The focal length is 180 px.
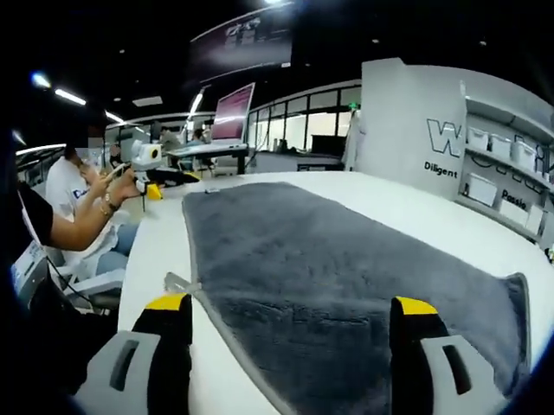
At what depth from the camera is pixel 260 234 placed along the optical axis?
0.275 meters

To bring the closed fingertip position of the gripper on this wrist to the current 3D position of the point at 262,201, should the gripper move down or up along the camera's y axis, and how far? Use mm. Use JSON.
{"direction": "up", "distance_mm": 87}

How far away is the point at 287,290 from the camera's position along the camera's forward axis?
0.167 meters

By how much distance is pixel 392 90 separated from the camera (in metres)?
1.946

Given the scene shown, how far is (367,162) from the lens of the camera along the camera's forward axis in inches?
102.46

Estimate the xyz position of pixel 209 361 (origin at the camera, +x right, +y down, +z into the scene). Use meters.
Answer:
(-0.056, 0.106, 0.092)

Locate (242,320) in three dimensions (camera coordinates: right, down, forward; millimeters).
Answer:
(-37, 87, 131)

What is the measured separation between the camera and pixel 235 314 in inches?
5.36

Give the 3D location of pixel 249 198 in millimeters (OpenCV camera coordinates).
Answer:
(-91, -42, 439)

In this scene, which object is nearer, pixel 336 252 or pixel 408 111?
pixel 336 252

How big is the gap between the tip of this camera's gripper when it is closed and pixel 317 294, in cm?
4.6

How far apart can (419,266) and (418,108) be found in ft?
9.201

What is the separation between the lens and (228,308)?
0.141m

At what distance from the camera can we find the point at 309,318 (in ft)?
0.447

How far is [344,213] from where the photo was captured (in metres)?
0.371

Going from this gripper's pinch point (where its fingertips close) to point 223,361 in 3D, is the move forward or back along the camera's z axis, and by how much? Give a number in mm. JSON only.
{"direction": "back", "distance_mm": 32}

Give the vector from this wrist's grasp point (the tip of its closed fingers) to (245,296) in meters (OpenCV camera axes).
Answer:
(-0.050, 0.020, 0.029)

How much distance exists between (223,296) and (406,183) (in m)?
2.823

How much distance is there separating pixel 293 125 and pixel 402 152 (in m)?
3.451

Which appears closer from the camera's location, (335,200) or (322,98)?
(335,200)

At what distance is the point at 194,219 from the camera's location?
314 mm

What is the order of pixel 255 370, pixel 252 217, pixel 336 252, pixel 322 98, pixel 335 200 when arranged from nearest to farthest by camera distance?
pixel 255 370
pixel 336 252
pixel 252 217
pixel 335 200
pixel 322 98

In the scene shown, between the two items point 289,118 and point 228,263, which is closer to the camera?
point 228,263

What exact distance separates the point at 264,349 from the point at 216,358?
37mm

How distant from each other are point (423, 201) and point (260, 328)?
29.09 inches

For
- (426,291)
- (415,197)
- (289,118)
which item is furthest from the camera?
(289,118)

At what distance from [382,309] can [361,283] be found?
43 mm
